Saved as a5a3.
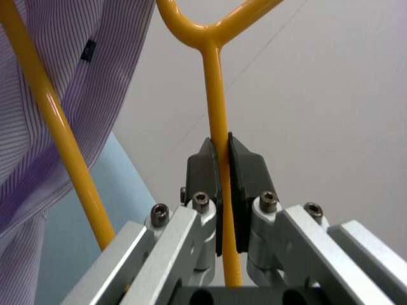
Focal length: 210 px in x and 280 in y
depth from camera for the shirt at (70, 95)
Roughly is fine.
roughly 15 cm
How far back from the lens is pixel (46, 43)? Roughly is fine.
roughly 13 cm
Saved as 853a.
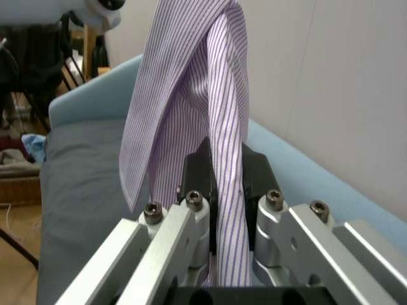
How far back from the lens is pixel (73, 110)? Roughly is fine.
roughly 145 cm
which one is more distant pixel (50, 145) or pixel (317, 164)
pixel (50, 145)
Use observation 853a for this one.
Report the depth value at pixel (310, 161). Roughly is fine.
roughly 61 cm
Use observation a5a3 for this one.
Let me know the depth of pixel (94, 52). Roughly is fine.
roughly 14 cm
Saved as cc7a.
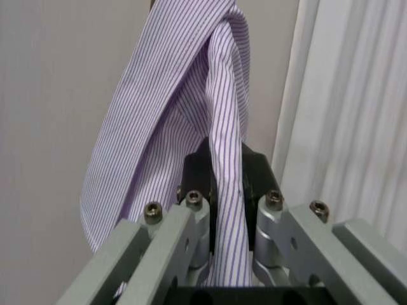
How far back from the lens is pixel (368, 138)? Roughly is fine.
roughly 42 cm
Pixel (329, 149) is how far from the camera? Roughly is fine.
roughly 47 cm
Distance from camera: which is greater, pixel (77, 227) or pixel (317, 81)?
pixel (317, 81)
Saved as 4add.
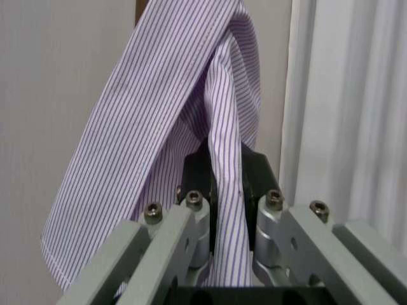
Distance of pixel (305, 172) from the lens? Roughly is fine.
roughly 46 cm
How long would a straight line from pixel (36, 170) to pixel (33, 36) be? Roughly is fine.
roughly 13 cm
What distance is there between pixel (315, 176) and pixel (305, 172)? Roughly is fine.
roughly 2 cm
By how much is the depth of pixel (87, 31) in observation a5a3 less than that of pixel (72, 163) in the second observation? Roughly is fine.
93 cm
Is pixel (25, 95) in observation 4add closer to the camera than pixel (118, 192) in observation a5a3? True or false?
true
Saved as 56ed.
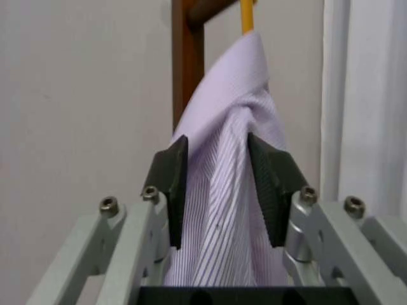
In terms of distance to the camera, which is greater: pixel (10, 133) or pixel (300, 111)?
pixel (300, 111)
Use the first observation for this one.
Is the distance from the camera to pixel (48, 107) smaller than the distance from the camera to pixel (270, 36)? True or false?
true
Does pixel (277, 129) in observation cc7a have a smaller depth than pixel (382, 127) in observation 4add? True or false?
false
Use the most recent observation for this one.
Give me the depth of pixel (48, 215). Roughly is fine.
roughly 32 cm
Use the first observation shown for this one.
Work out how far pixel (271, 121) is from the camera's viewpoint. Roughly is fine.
roughly 60 cm
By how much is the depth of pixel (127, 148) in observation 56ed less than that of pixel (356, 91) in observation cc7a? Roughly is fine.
7 cm
